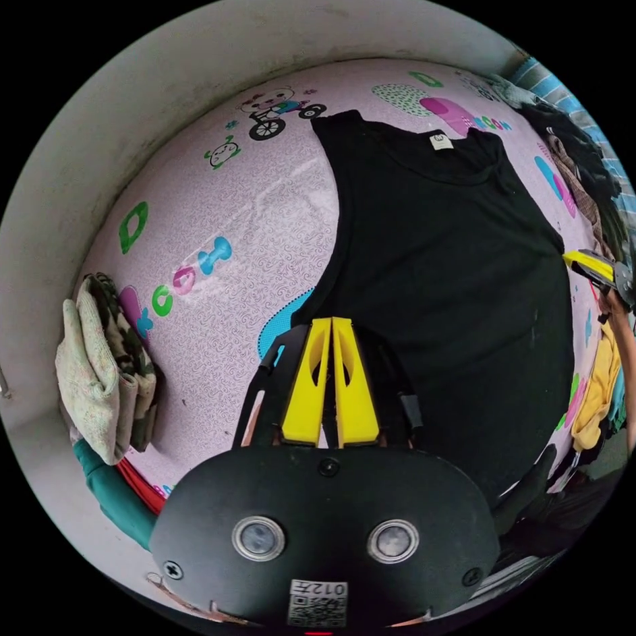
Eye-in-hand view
Measured from the camera, the point at [187, 388] is 8.2 inches away.
distance from the point at [237, 280] to the point at [176, 255] is roughly 4.2 inches
In camera coordinates, the point at [181, 439] has a depth of 8.5 inches.
The point at [176, 255] lies at roughly 8.0 inches from the camera.
The point at [367, 284] lies at roughly 7.1 inches from the camera.
Measured from the camera, the point at [313, 234] is 7.4 inches away.
